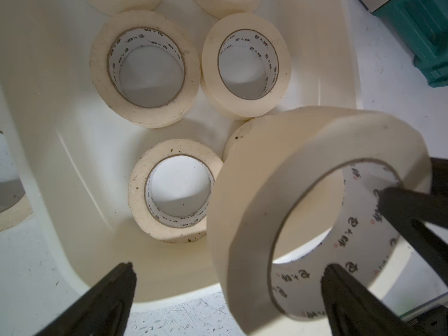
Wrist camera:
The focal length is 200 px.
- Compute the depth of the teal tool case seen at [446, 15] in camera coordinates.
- From the lens, the teal tool case seen at [446, 15] is about 307 millimetres away.
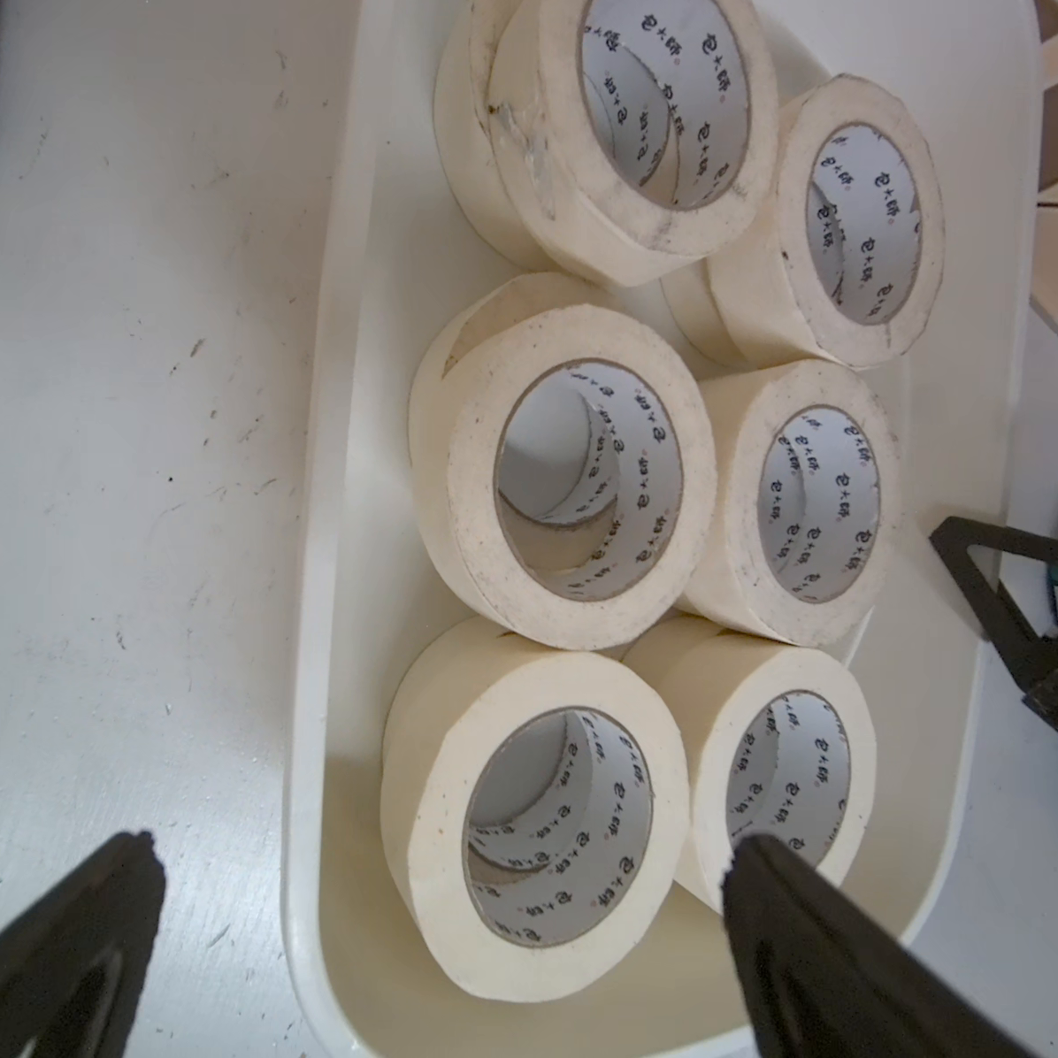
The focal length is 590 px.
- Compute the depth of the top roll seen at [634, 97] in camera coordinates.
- From the lens, the top roll seen at [634, 97] is about 222 millimetres away.
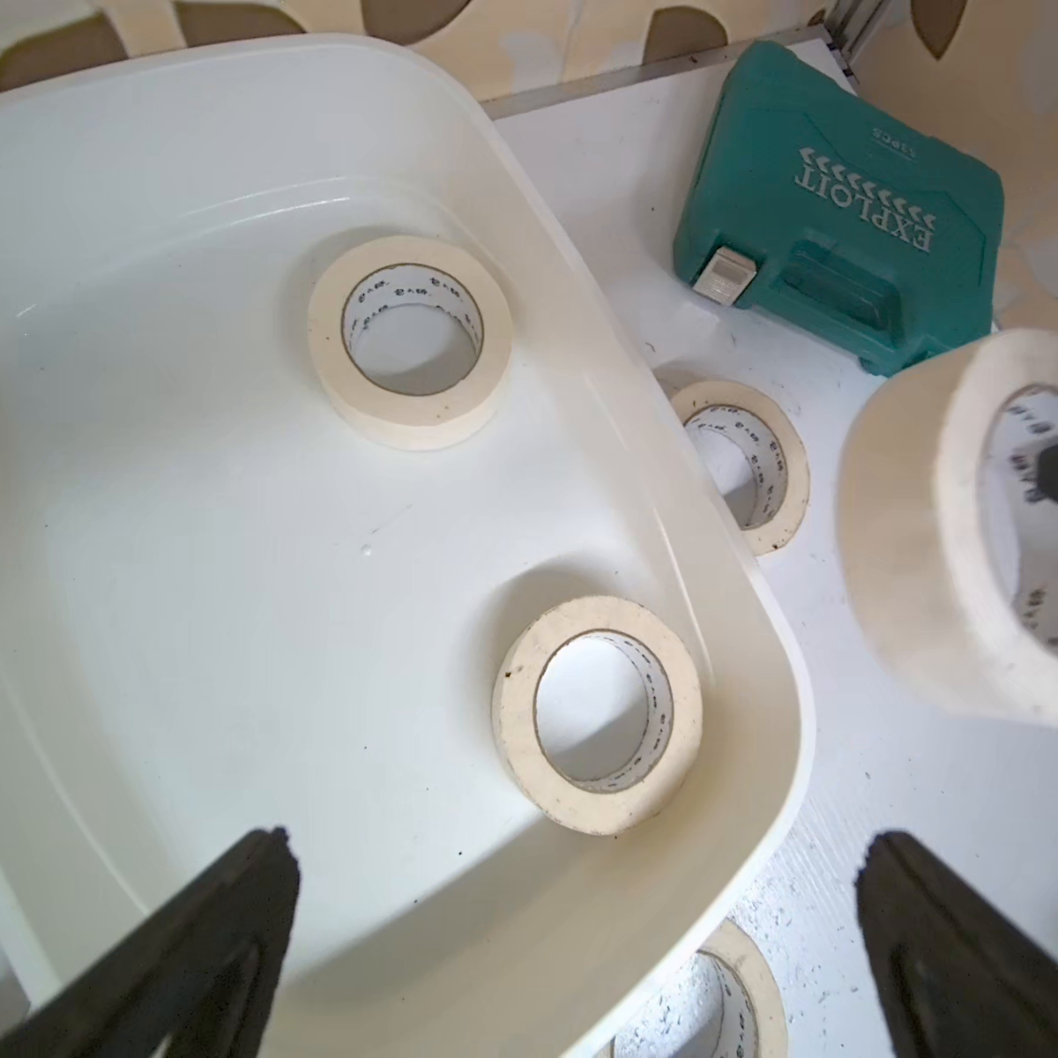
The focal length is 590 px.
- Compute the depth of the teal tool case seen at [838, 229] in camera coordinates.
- From the lens, the teal tool case seen at [838, 229] is about 420 millimetres away.
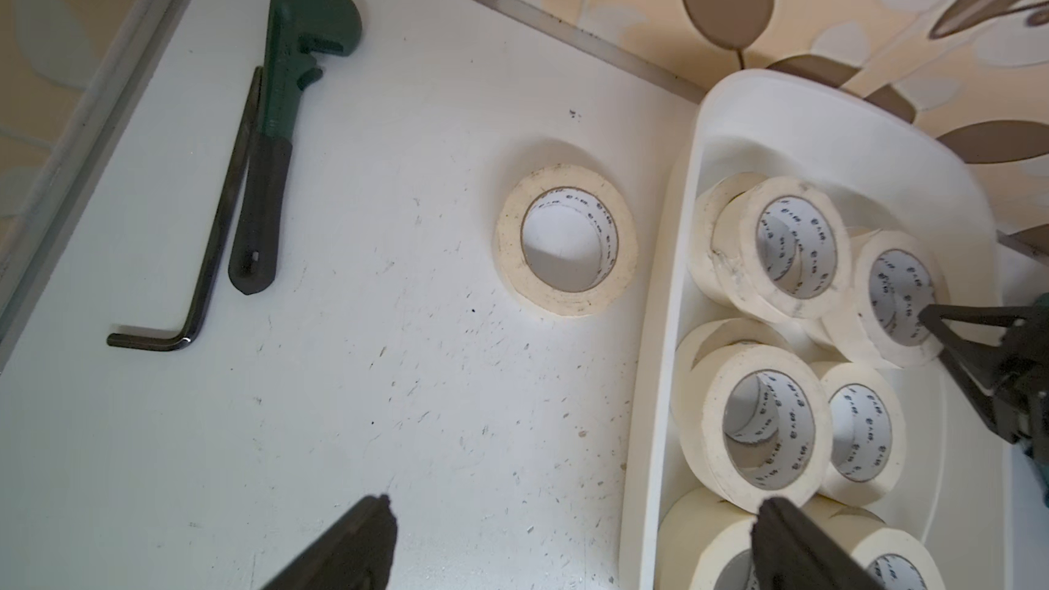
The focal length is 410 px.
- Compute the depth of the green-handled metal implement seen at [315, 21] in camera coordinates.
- From the lens, the green-handled metal implement seen at [315, 21] is about 308 millimetres away.
